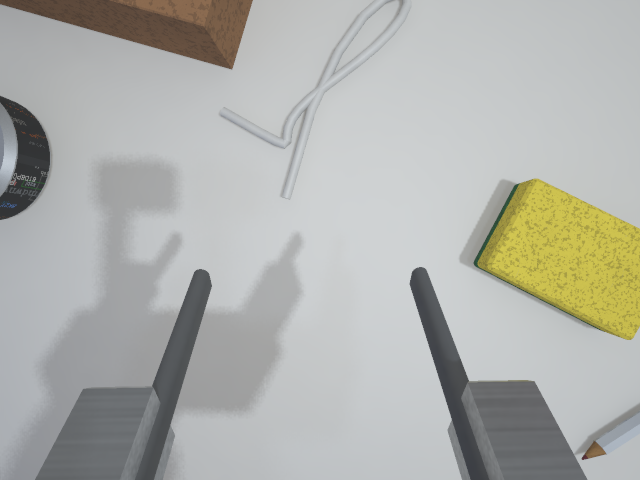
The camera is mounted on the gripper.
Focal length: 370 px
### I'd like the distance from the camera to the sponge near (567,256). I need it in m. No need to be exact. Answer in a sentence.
Seen from the camera, the sponge near (567,256) lies at a depth of 0.21 m.

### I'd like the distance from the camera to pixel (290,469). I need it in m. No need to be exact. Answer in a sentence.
Seen from the camera, pixel (290,469) lies at a depth of 0.25 m.

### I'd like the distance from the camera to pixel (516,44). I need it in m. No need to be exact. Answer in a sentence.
Seen from the camera, pixel (516,44) lies at a depth of 0.24 m.

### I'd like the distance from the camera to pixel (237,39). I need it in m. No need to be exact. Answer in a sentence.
Seen from the camera, pixel (237,39) lies at a depth of 0.24 m.

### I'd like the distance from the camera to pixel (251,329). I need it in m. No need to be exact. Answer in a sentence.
Seen from the camera, pixel (251,329) lies at a depth of 0.25 m.

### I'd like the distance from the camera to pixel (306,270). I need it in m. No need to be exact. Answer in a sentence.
Seen from the camera, pixel (306,270) lies at a depth of 0.25 m.

